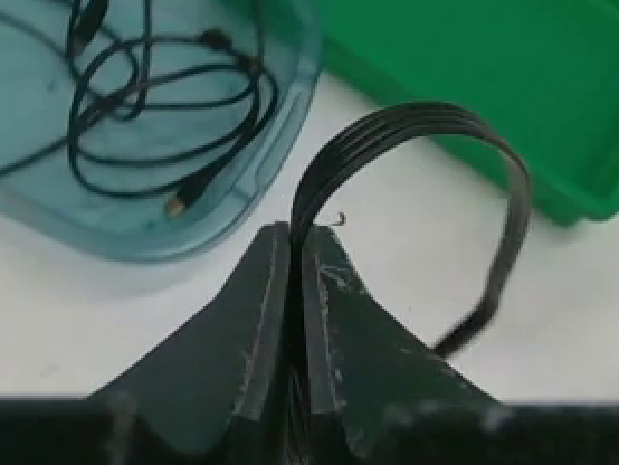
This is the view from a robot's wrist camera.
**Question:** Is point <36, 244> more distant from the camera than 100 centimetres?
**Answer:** no

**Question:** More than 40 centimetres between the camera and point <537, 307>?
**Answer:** yes

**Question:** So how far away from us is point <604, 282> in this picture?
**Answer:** around 64.9 centimetres

